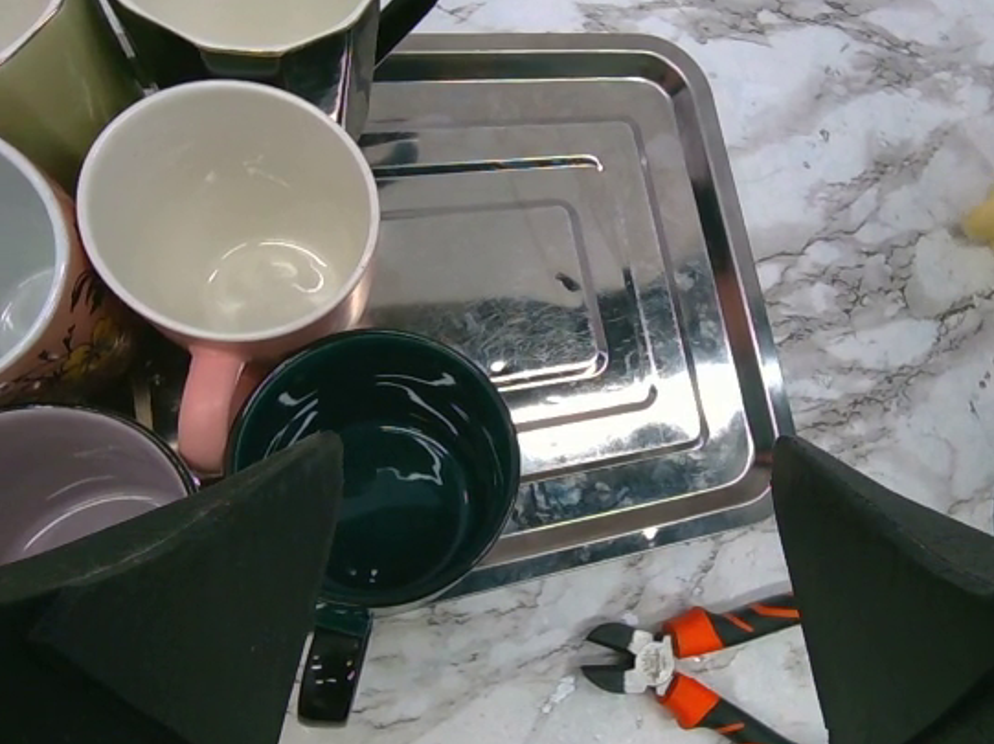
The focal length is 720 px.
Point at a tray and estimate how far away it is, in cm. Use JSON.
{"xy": [564, 234], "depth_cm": 35.5}
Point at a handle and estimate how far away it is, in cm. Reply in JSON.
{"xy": [689, 700], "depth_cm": 30.8}
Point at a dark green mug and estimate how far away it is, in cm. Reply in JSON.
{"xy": [421, 421], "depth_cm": 29.3}
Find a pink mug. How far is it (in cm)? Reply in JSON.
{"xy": [228, 201], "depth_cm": 26.3}
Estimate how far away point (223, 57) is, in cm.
21.0
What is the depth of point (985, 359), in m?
0.42
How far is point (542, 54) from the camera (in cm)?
36.4
